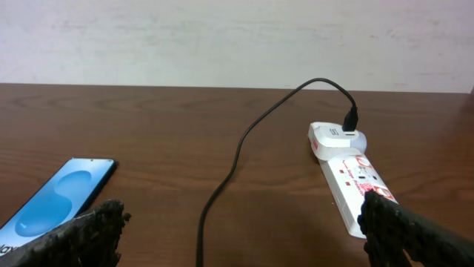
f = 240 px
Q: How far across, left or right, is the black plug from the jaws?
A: Right 159 millimeters.
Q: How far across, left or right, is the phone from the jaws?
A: Left 213 millimeters.
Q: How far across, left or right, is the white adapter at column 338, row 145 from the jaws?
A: Right 138 millimeters.
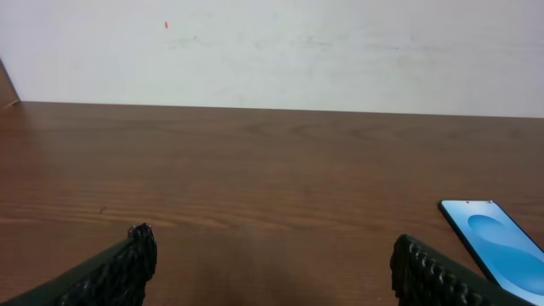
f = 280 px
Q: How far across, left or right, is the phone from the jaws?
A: Right 245 millimeters.
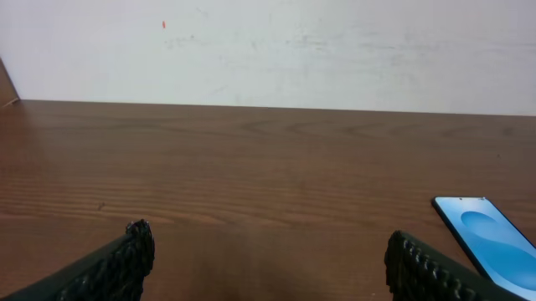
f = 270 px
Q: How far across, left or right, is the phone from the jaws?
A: Right 245 millimeters.
